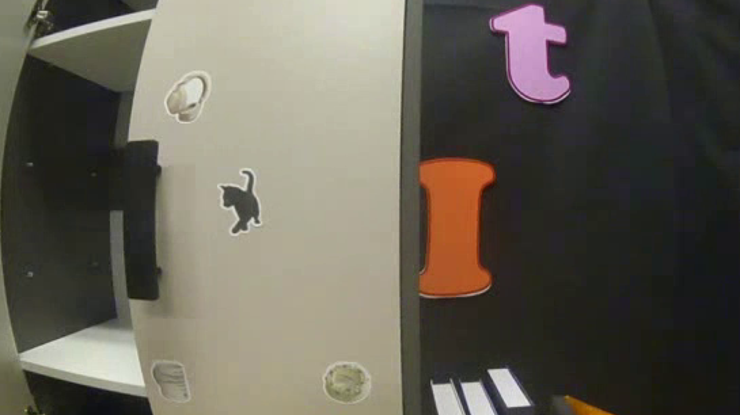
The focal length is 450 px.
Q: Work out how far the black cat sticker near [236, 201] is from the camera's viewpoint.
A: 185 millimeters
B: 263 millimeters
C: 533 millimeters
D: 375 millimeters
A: D: 375 millimeters
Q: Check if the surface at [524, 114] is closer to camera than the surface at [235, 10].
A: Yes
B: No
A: B: No
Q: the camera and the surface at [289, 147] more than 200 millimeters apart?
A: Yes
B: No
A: A: Yes
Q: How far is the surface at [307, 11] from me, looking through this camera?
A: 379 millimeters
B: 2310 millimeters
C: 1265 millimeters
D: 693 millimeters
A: A: 379 millimeters
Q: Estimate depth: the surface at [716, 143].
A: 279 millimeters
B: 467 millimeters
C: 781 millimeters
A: C: 781 millimeters
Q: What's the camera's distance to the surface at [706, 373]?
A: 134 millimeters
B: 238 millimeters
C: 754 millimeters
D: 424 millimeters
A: C: 754 millimeters
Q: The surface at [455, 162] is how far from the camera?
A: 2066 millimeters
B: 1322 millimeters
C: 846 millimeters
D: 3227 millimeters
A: C: 846 millimeters
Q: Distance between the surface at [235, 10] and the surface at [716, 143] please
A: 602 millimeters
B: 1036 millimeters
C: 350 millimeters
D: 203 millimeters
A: B: 1036 millimeters
